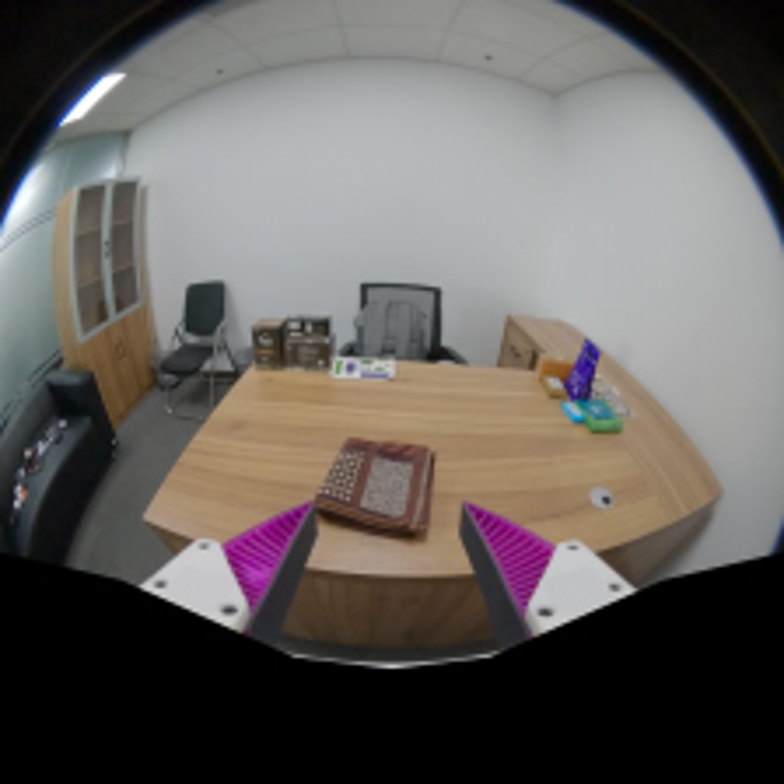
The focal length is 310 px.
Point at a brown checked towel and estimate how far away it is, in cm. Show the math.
Location: (383, 484)
Endpoints: (325, 479), (429, 491)
Apparent size = √((429 - 325)² + (491 - 479)²) = 105 px
Actual size ≈ 17.9 cm
Distance from the camera = focal length × actual size / apparent size = 310 × 17.9 / 105 = 52.8 cm
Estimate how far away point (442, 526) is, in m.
0.481
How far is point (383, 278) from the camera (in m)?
1.895
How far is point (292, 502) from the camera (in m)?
0.499
